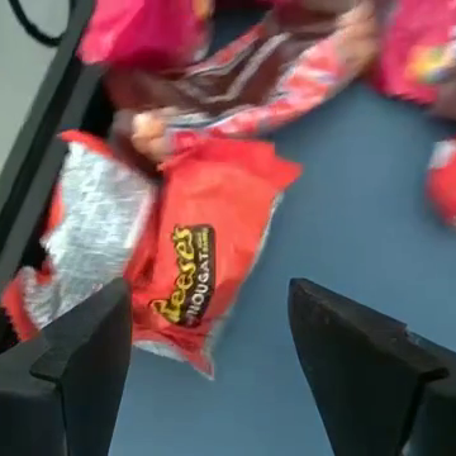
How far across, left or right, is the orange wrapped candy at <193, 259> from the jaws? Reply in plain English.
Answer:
The left/right gap between the gripper fingers and the orange wrapped candy at <193, 259> measures 0.2 in left.
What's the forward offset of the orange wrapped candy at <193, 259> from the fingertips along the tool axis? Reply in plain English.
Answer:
The axial distance from the jaws to the orange wrapped candy at <193, 259> is 0.3 in.
